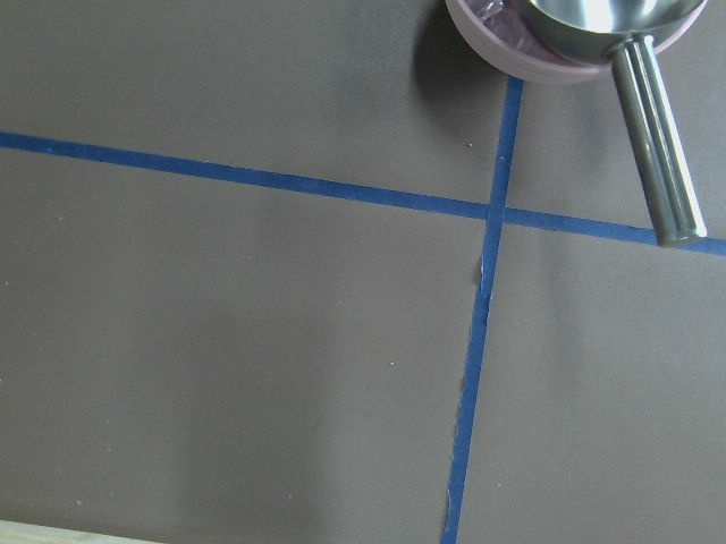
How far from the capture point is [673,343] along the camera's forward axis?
1.097ft

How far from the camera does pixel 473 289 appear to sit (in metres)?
0.334

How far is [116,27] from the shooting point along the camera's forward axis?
338mm

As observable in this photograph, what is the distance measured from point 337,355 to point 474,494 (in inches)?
4.84

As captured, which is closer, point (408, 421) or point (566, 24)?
point (566, 24)

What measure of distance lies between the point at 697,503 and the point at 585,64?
280mm

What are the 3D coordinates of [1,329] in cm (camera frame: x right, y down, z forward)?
(-23.0, 3.7, 33.2)

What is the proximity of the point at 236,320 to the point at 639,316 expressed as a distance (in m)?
0.257

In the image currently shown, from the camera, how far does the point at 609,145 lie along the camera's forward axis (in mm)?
338

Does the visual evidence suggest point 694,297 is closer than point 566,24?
No

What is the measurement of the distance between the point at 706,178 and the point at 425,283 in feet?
0.636

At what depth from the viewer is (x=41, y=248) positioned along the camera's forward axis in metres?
0.334

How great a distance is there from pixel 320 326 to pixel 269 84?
6.28 inches

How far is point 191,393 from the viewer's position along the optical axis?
1.087 feet

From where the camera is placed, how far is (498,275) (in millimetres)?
335

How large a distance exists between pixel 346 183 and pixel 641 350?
0.216 meters

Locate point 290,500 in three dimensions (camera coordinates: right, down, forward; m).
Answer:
(-0.046, 0.145, 0.329)

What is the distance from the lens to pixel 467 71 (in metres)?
0.339

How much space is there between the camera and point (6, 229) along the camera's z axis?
0.334 metres

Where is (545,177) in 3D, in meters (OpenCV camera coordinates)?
(0.116, -0.060, 0.337)
